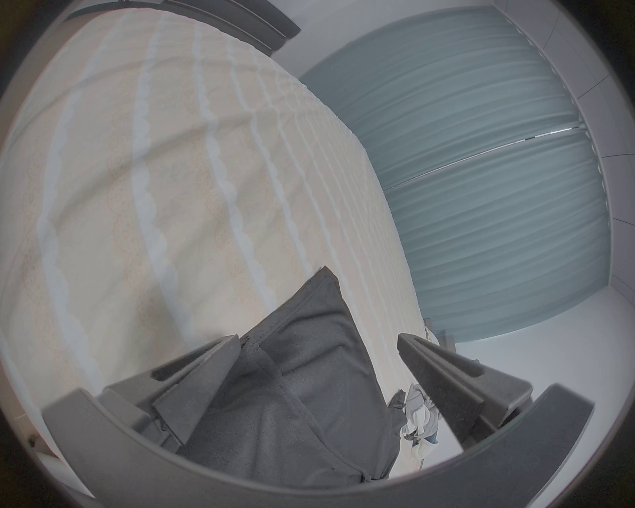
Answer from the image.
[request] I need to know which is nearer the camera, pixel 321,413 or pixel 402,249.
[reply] Pixel 321,413
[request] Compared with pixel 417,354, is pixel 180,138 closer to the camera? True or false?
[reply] False
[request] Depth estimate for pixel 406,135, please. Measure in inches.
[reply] 46.8 inches
